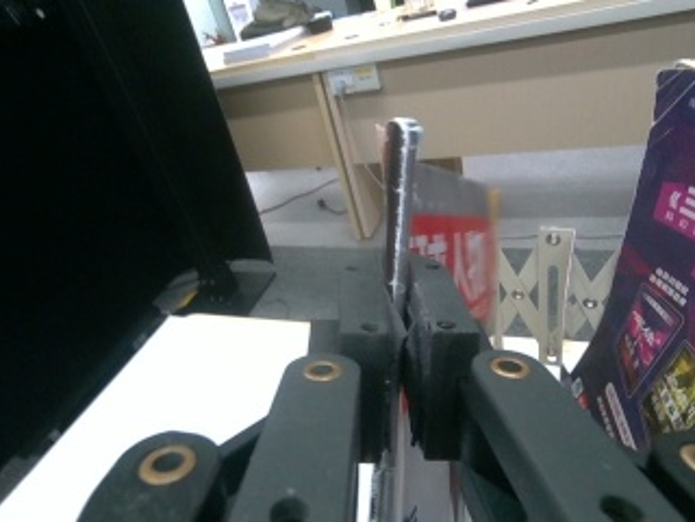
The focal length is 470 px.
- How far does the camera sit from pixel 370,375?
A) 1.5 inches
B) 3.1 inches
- B
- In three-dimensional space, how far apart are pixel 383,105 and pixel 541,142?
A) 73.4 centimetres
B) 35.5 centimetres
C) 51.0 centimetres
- C
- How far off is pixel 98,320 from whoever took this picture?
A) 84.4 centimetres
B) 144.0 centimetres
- B
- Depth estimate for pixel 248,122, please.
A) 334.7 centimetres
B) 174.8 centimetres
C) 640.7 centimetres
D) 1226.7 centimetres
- B
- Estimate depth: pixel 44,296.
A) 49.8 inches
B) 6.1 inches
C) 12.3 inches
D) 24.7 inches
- A
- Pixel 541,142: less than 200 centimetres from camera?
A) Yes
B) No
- A
